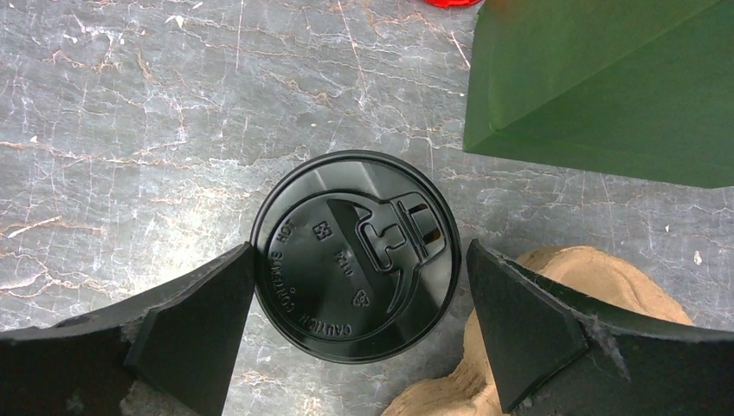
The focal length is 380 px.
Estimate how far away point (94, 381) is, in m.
0.061
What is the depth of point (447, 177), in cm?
27.9
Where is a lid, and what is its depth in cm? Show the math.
Location: (355, 237)
Endpoints: (346, 151), (367, 361)
Size in pixels = sqrt((367 - 346)^2 + (361 - 151)^2) = 211 px
Real size ≈ 8.4 cm
Depth = focal length * real size / size in pixels = 380 * 8.4 / 211 = 15.1 cm
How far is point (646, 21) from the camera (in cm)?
11.8
